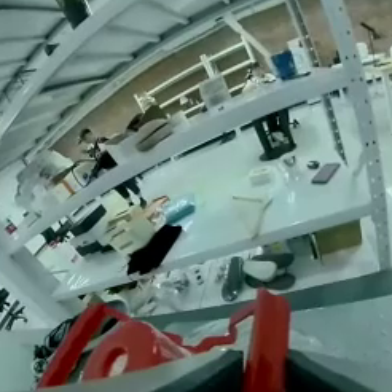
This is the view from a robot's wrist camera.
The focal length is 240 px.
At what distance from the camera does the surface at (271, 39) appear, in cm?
461.8 centimeters
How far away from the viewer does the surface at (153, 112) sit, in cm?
93.4 centimeters
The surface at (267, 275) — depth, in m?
1.099 meters
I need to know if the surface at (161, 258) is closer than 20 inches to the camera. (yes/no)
No
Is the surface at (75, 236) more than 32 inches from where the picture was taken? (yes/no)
Yes
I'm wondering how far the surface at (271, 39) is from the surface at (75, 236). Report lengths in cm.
522.7 centimeters
